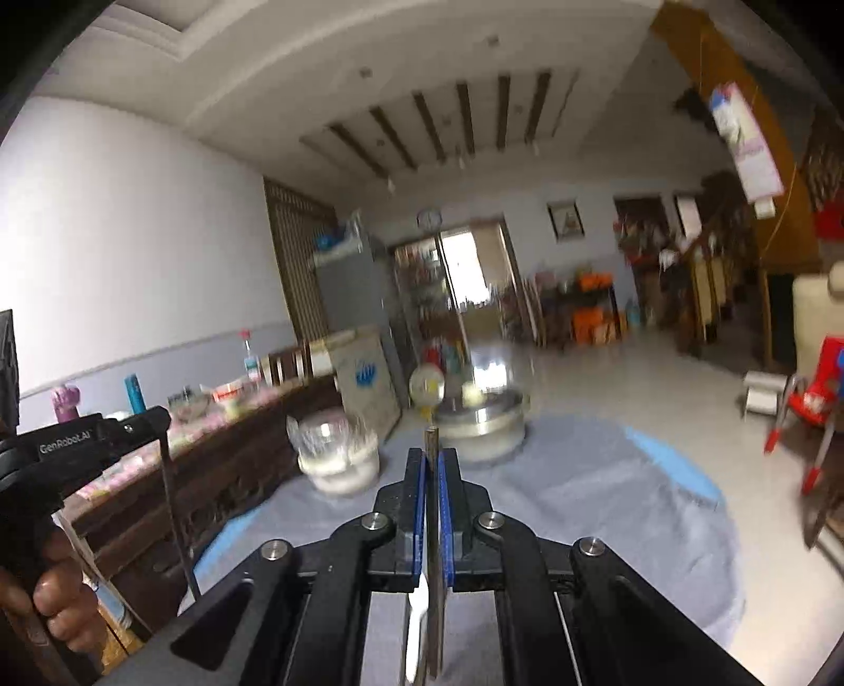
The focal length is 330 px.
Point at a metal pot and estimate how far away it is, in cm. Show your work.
Position in the image: (485, 432)
Opposite edges: (478, 403), (488, 462)
Span in the image = √((488 - 478)² + (462 - 403)²) = 60 px
Real span ≈ 11.6 cm
Distance from the camera = focal length · real span / span in the image = 330 · 11.6 / 60 = 63.8 cm
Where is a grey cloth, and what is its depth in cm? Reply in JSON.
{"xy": [578, 479], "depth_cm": 47.2}
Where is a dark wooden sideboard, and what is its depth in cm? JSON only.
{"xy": [227, 473], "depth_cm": 58.6}
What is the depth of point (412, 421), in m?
2.824
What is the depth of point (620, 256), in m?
4.101
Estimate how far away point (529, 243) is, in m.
4.358
